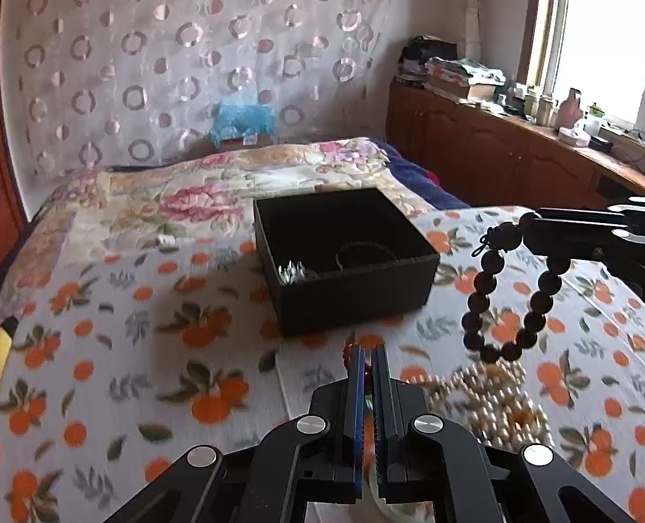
Estimate the distance from the camera to the point at <538, 89>. Tell me briefly.
5.0 feet from the camera.
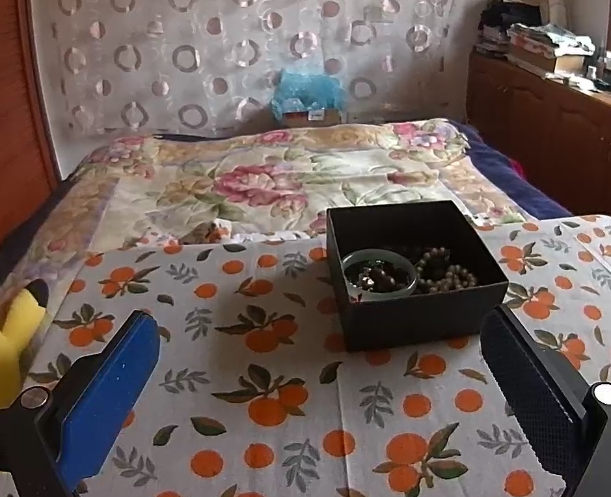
Estimate the distance from the camera to the point at <360, 297>. Tell me briefly.
1.0 feet from the camera.
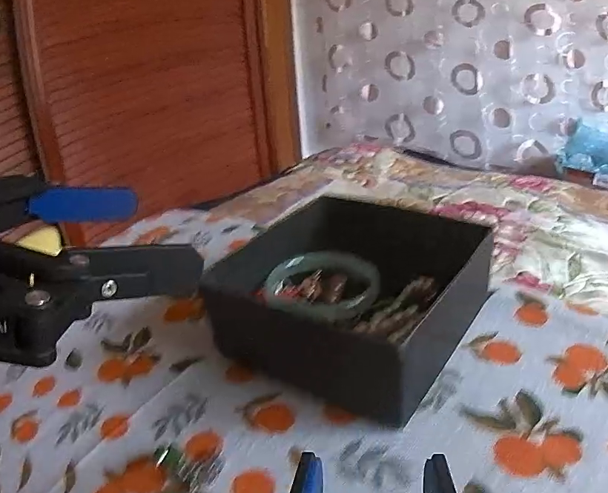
Estimate the distance from the camera to the point at <260, 215>. Tell me briefly.
3.6 feet from the camera.
